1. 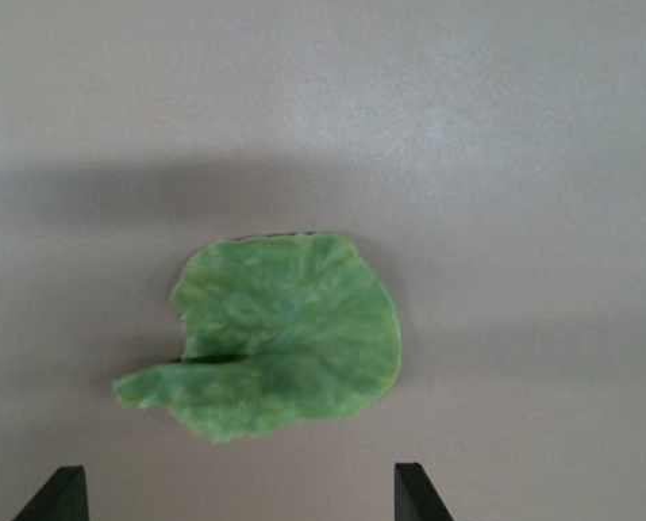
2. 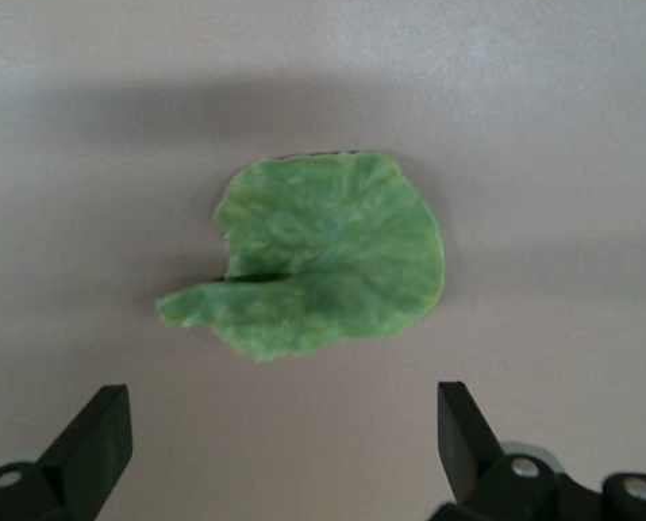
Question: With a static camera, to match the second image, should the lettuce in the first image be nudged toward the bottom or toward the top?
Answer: toward the top

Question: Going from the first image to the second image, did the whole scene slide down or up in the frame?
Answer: up

